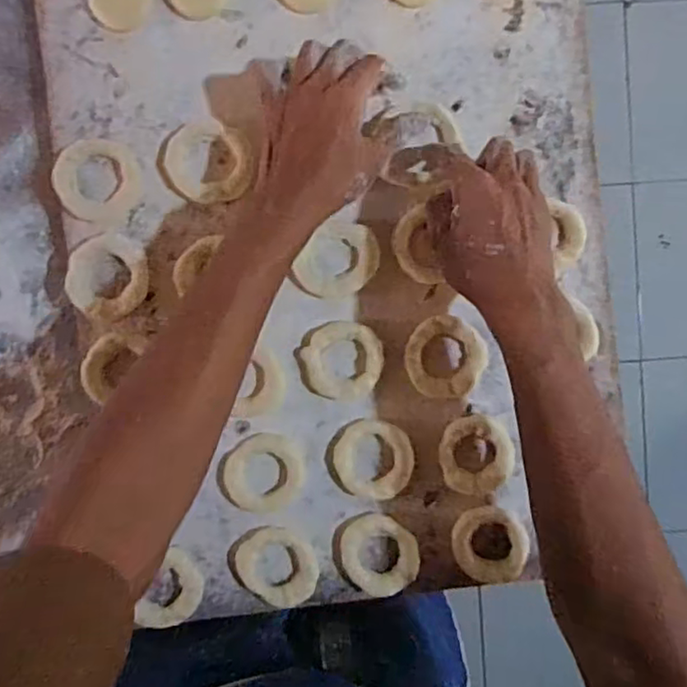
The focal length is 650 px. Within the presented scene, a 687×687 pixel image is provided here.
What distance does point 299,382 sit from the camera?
1.666 feet

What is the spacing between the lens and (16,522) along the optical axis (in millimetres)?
531

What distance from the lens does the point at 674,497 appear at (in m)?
1.49

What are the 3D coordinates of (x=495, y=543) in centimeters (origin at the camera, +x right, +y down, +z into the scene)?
(12.0, 15.8, 51.0)

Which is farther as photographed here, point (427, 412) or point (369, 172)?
point (427, 412)

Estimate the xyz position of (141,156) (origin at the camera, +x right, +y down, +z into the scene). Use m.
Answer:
(-0.156, -0.144, 0.497)

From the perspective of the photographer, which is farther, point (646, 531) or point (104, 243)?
point (104, 243)

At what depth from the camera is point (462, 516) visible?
0.51 m

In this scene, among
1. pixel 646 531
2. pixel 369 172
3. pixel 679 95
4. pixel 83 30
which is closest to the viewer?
pixel 646 531

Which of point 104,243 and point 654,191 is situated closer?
point 104,243

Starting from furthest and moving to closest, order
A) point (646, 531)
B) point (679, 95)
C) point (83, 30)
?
point (679, 95)
point (83, 30)
point (646, 531)

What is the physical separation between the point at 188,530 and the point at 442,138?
14.64 inches

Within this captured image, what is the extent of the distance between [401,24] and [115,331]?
1.069 ft

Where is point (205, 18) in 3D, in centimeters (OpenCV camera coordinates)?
(-10.7, -25.1, 50.0)

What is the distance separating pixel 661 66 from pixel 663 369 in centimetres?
65.1

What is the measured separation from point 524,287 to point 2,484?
1.446ft

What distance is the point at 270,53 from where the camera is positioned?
0.50m

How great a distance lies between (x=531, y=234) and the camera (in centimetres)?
42.3

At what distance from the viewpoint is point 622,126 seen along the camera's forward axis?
4.695ft

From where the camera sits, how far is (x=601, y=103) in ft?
4.79

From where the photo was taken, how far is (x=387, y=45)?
506 mm

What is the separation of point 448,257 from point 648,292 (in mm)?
1172

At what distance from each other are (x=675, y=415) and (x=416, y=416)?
118.3 cm
